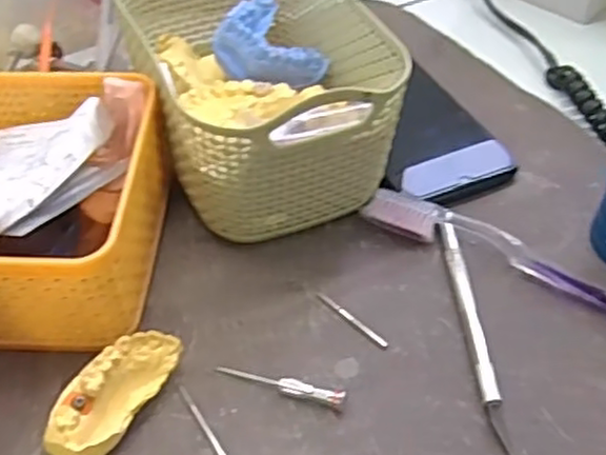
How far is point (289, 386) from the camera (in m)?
0.309
